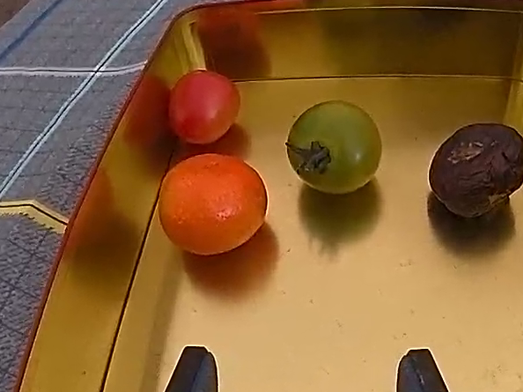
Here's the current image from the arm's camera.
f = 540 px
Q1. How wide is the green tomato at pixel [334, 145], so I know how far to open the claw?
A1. Somewhere near 3.6 centimetres.

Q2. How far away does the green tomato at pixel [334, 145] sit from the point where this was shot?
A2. I'd estimate 19.7 centimetres.

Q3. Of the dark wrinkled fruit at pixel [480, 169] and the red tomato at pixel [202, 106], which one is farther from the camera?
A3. The red tomato is the farther one.

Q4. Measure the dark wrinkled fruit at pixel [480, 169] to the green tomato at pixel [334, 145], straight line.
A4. Straight line: 5.4 centimetres.

